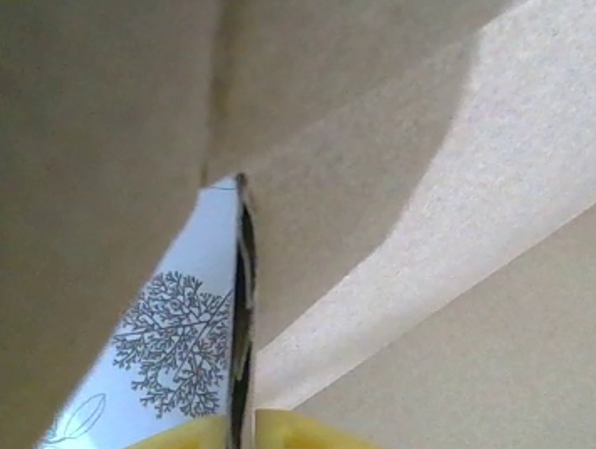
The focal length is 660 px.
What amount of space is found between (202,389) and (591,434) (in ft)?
0.546

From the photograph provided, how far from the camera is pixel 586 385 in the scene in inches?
11.60

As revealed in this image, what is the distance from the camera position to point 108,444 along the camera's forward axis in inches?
9.55

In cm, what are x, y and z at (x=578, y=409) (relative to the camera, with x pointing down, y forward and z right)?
(7.8, 29.2, 11.8)

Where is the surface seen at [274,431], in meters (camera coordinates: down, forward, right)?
(0.026, 0.082, -0.003)

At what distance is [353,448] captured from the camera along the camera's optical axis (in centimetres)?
8.0

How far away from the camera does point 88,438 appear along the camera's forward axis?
241 millimetres

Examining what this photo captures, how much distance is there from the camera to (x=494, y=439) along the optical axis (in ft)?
0.922

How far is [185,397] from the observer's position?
0.252 meters

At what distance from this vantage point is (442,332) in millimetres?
282

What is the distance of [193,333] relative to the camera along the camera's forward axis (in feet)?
0.844

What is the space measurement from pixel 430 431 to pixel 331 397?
44 millimetres

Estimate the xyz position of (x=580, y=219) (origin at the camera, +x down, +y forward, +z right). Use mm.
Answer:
(-3, 305, 124)

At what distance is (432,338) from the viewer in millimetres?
280
